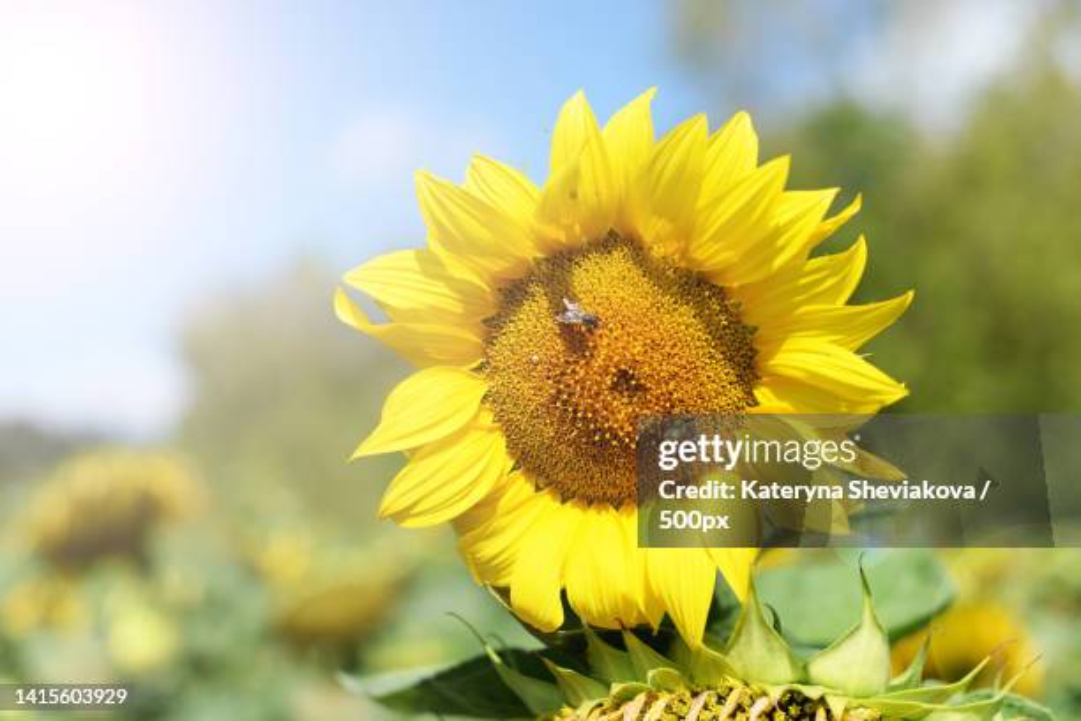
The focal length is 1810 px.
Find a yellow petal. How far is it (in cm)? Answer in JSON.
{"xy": [832, 324], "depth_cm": 58.5}
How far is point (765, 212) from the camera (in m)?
0.58
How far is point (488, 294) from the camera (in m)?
0.60
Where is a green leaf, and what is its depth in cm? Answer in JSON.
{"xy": [839, 601], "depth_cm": 63.4}
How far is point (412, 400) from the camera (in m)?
0.60
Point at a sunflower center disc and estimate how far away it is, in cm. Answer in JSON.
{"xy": [610, 364], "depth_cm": 59.3}
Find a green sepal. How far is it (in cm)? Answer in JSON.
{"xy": [855, 656], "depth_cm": 53.8}
